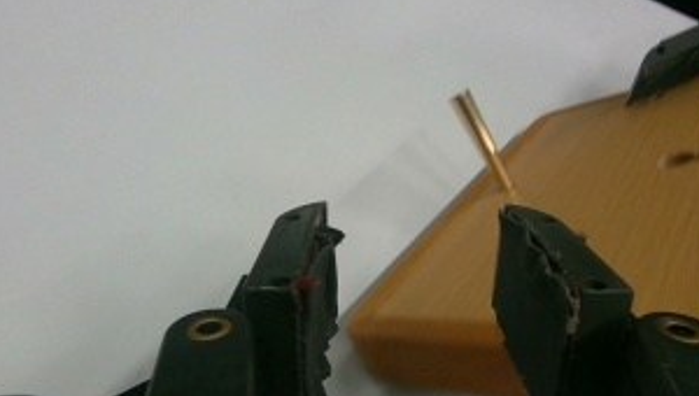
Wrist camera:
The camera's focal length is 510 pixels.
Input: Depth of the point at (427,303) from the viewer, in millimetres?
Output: The point at (427,303) sits about 147mm away.
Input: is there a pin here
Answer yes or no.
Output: yes
